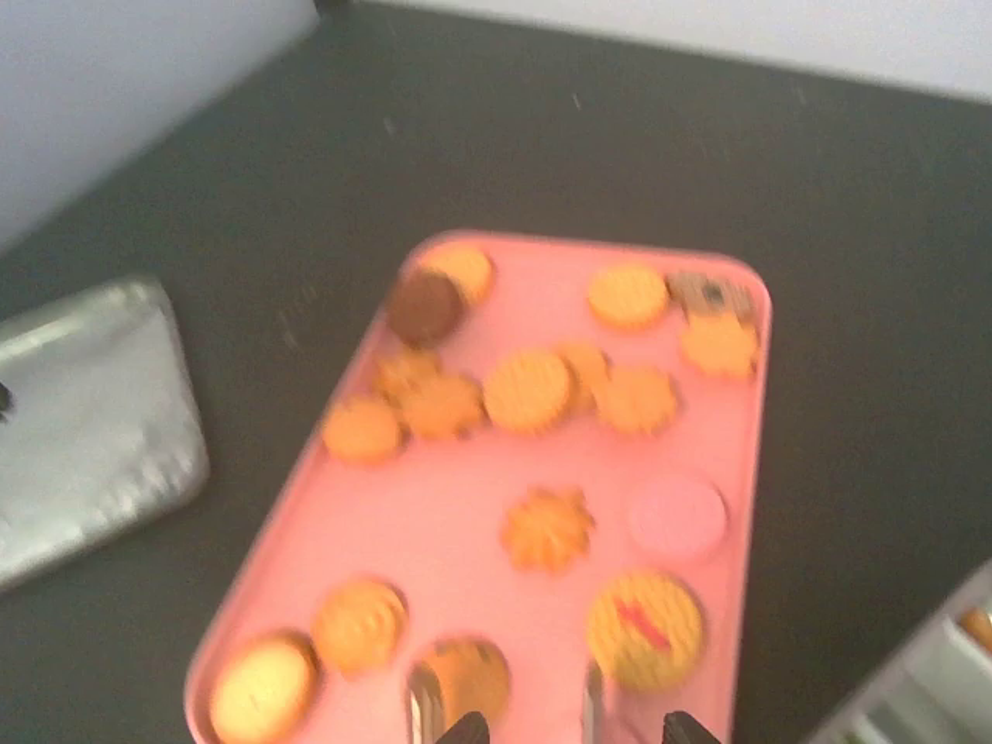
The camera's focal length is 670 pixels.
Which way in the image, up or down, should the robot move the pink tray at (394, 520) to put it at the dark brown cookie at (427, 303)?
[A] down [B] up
B
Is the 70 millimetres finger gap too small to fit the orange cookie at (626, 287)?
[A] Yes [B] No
B
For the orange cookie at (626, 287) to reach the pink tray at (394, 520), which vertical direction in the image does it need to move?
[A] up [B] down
B
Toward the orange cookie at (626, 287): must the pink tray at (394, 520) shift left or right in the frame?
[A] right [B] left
A
